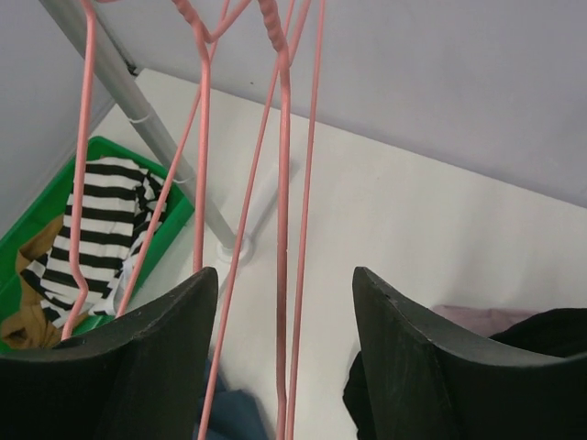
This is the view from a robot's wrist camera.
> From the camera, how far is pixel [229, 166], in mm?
about 674mm
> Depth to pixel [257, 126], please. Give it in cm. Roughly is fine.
about 70cm
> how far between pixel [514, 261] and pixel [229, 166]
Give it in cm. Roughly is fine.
about 51cm
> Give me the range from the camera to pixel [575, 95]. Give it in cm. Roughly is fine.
about 44cm
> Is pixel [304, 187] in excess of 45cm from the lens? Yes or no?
yes
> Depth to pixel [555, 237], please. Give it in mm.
about 562mm
